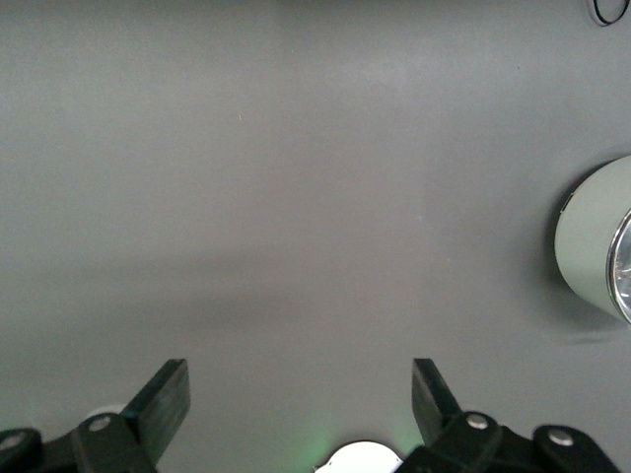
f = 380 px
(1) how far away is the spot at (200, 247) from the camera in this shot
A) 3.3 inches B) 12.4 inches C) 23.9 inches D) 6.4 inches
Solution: C) 23.9 inches
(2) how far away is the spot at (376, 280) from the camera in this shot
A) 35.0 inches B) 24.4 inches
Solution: B) 24.4 inches
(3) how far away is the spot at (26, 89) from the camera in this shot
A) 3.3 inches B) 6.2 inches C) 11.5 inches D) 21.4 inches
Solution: D) 21.4 inches
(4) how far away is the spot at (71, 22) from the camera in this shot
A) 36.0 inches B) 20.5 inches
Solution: B) 20.5 inches
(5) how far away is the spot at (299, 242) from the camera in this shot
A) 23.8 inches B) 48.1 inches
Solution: A) 23.8 inches
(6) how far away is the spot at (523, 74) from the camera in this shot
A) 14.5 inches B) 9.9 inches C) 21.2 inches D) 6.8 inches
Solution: C) 21.2 inches
